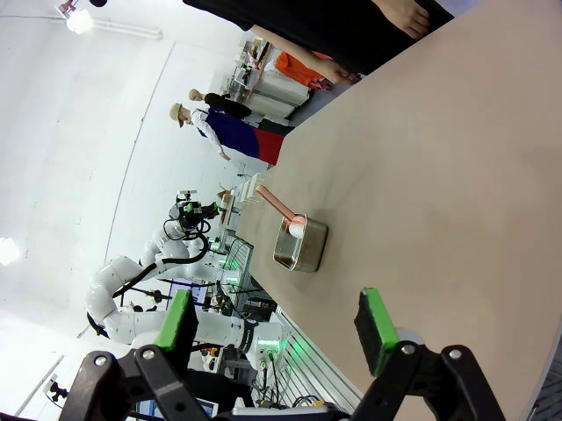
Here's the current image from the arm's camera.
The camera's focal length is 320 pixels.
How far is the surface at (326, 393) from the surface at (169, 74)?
4.58 metres.

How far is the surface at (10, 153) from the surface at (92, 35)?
2.14 metres.

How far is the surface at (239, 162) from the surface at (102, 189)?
2.28 metres.

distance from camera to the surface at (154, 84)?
4.08 metres.

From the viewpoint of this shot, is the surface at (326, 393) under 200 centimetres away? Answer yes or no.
Yes.

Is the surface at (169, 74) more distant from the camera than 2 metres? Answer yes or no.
Yes.

